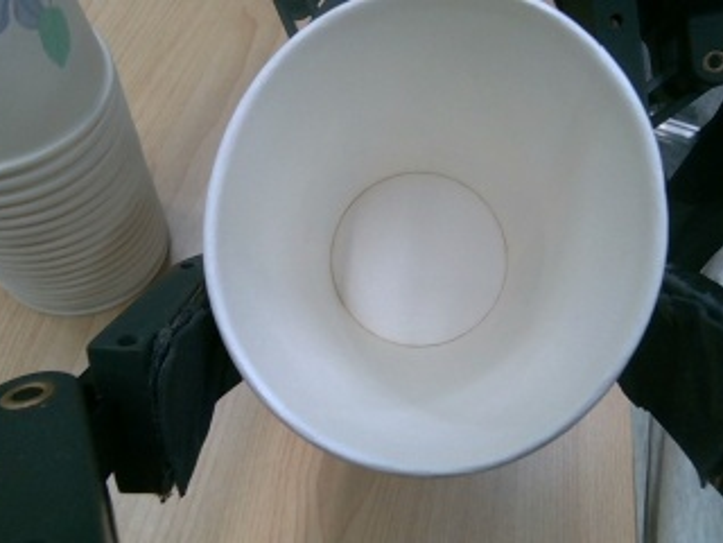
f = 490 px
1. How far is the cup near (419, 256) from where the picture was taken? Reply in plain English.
The depth is 11.7 cm.
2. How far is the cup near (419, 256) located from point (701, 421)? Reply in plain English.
Around 6.4 cm.
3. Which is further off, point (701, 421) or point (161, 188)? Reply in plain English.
Point (161, 188) is farther.
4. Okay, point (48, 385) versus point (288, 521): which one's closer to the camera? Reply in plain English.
Point (48, 385).
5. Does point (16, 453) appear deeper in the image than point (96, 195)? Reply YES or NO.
NO
